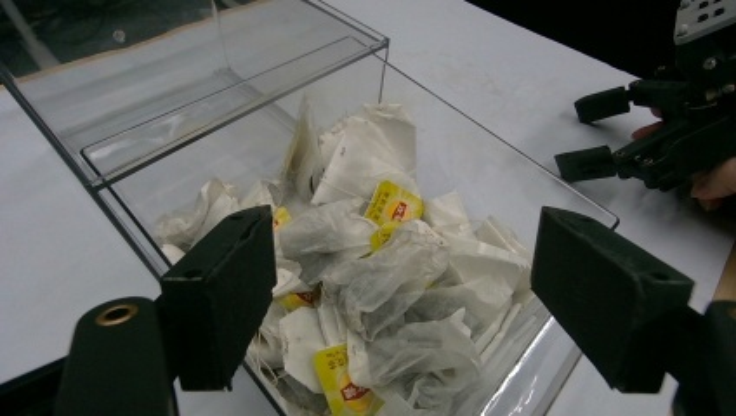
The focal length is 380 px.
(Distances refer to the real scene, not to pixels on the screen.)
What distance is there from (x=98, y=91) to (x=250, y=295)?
0.296 meters

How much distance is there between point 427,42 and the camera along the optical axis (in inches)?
16.24

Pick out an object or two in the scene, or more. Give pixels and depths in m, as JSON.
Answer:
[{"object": "heaped tea bags", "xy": [382, 278], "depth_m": 0.155}]

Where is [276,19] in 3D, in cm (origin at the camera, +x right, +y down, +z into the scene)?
(-5.9, -12.5, 24.8)

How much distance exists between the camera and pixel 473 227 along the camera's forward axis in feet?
0.630

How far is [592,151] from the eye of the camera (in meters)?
0.272

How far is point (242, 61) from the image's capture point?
12.48 inches

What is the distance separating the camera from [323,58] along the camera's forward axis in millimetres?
186

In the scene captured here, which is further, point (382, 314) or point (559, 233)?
point (382, 314)

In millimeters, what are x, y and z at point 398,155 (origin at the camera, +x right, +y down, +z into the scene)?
(18, -29, 212)

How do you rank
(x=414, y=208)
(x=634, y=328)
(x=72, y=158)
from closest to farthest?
(x=634, y=328), (x=72, y=158), (x=414, y=208)

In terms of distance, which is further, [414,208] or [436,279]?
[414,208]

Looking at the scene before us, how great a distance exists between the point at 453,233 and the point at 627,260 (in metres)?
0.113

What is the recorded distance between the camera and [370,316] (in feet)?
0.516

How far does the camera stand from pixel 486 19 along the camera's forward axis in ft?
1.501

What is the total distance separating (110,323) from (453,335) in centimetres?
12.1

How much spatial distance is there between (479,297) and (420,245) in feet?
0.118

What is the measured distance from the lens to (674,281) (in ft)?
0.208
